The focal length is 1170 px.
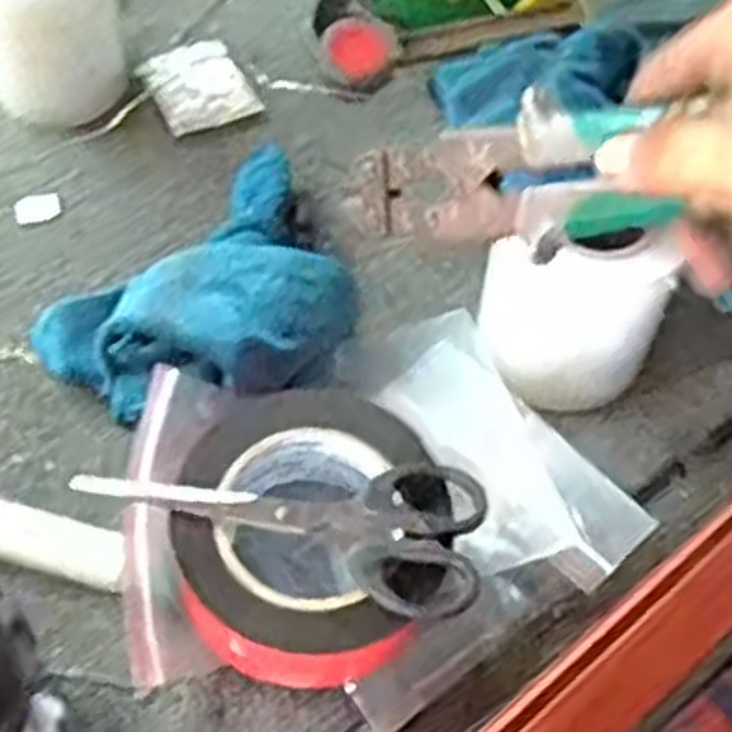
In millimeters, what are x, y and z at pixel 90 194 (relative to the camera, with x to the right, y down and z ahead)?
(-157, -98, 665)

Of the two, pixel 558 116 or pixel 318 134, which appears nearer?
pixel 558 116

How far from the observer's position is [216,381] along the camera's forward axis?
0.540 meters

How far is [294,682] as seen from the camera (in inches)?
19.70

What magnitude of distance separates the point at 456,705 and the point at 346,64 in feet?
1.069

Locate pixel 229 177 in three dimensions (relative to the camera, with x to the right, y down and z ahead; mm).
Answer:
(-78, -108, 672)

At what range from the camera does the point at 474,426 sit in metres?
0.575

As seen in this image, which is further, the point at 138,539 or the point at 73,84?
the point at 73,84

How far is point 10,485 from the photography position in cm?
56.0

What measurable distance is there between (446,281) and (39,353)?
21.5cm

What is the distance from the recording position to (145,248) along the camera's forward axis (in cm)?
64.5

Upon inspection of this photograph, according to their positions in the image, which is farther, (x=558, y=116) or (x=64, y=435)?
(x=64, y=435)

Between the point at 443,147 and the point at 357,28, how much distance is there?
177 millimetres

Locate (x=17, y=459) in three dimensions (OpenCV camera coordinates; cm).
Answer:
(-17.3, 4.6, 56.9)

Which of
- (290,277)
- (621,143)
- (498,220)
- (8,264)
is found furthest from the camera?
(8,264)

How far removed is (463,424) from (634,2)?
0.841 feet

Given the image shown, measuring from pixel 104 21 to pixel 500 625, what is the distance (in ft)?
1.327

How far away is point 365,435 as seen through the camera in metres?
0.518

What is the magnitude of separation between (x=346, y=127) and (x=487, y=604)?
11.93 inches

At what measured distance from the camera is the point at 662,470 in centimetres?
59.2

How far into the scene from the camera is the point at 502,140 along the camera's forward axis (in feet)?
1.459

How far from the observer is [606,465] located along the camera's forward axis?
57.3cm

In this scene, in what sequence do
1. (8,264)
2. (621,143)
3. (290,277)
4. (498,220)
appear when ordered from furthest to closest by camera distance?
(8,264) → (290,277) → (498,220) → (621,143)
